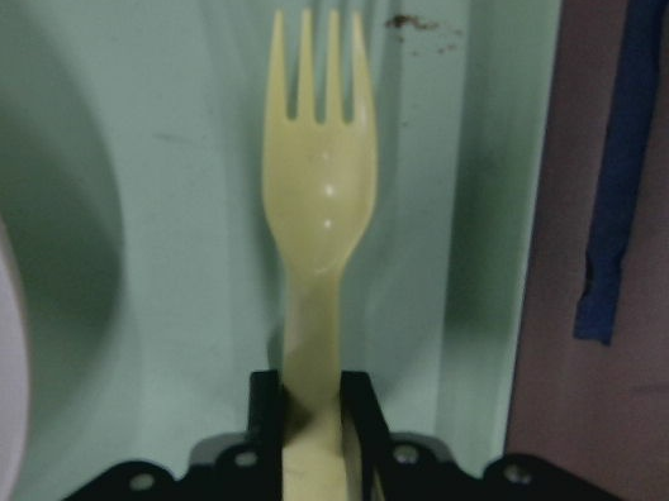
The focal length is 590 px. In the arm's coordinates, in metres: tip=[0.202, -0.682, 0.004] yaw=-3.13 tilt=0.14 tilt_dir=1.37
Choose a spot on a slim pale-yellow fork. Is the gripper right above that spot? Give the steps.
Slim pale-yellow fork: pixel (318, 156)
Where the gripper would land: (309, 410)
Gap right in the image: about 0.003 m
Gap up in the image: about 0.073 m
Image right, in the arm's axes = (cos(yaw), sin(yaw)) = (cos(-3.13), sin(-3.13)) = (-1.000, -0.012)
Image up, in the arm's axes = (-sin(yaw), cos(yaw)) = (0.012, -1.000)
Move = gap right * image right + gap up * image up = 0.003 * (-1.000, -0.012) + 0.073 * (0.012, -1.000) = (-0.002, -0.073) m
Target = tip + move = (0.202, -0.682) + (-0.002, -0.073) = (0.200, -0.755) m
Length of the move = sqrt((-0.002)^2 + (-0.073)^2) = 0.073 m
Lined up (within 0.02 m)? 0.073 >= 0.02, so no
